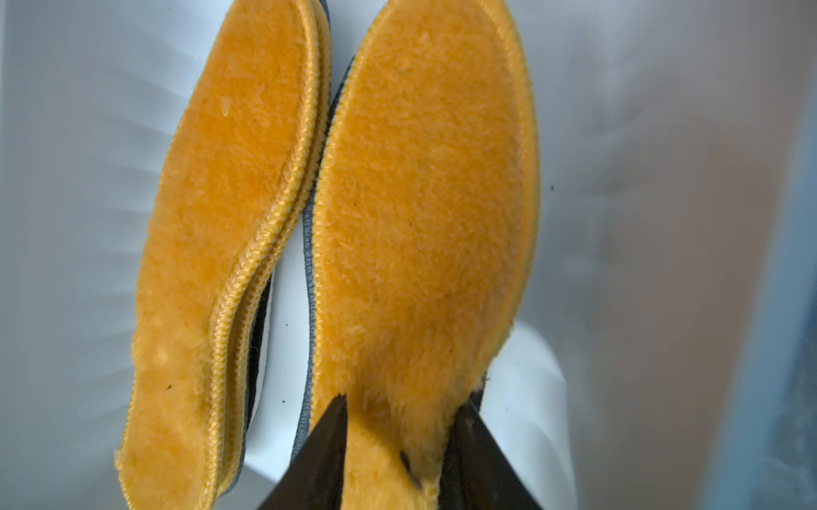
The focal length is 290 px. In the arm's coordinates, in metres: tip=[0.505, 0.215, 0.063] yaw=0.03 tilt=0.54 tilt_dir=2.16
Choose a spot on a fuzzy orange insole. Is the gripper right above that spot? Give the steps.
Fuzzy orange insole: pixel (236, 179)
Going straight down, the gripper lands at: (401, 413)
Gap right in the image ≈ -0.074 m
Gap up in the image ≈ 0.077 m
Image right, in the arm's axes = (cos(yaw), sin(yaw)) = (cos(0.03), sin(0.03)) = (1.000, 0.030)
Image up, in the arm's axes = (-sin(yaw), cos(yaw)) = (-0.030, 1.000)
Move = gap right × image right + gap up × image up = -0.074 × (1.000, 0.030) + 0.077 × (-0.030, 1.000) = (-0.076, 0.075) m
Goal = tip + move = (0.505, 0.215) + (-0.076, 0.075) = (0.429, 0.290) m
Distance to move = √((-0.076)² + 0.075²) = 0.107 m
Lined up (within 0.02 m)? 0.107 ≥ 0.02, so no
